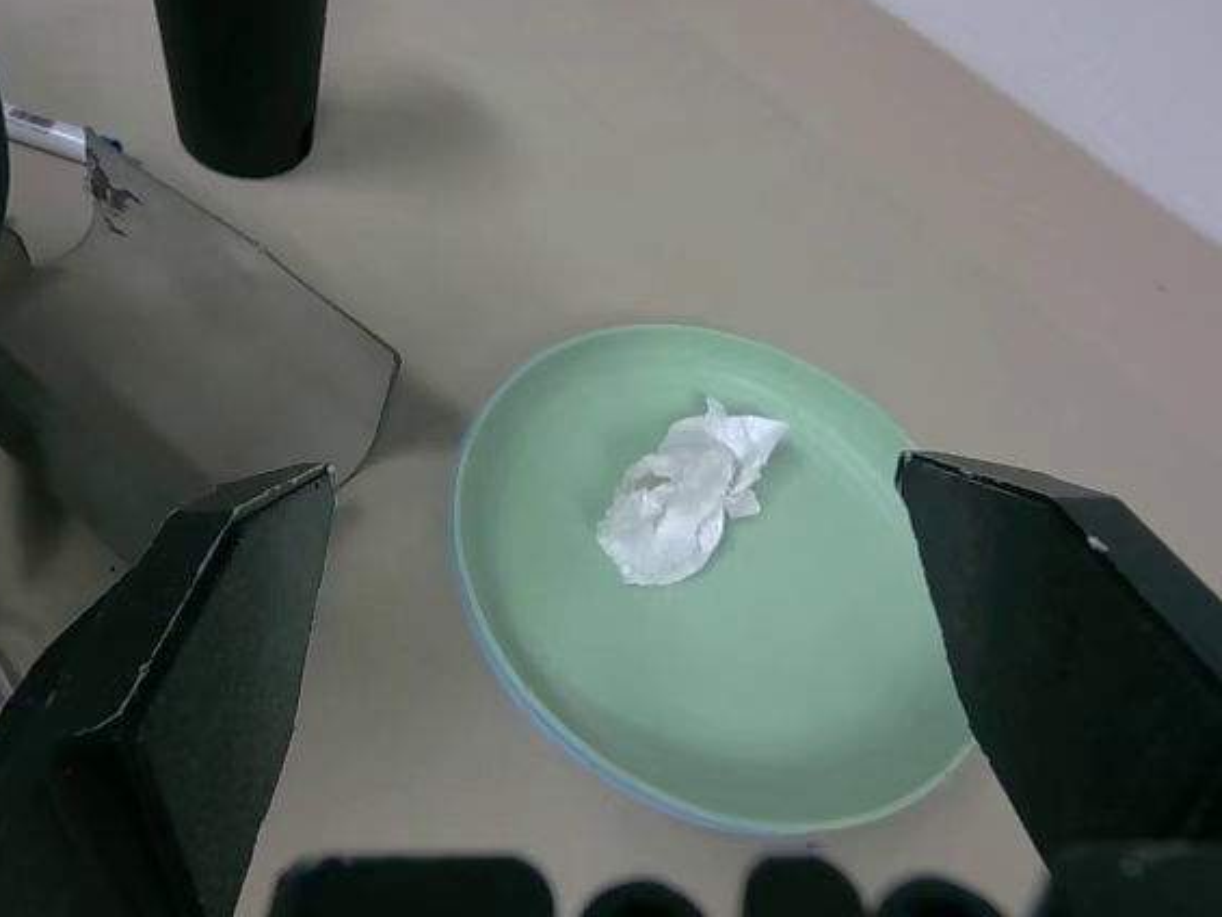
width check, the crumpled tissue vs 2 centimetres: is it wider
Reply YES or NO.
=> YES
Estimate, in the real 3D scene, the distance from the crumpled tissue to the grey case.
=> 18.0 centimetres
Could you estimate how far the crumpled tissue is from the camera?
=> 30.6 centimetres
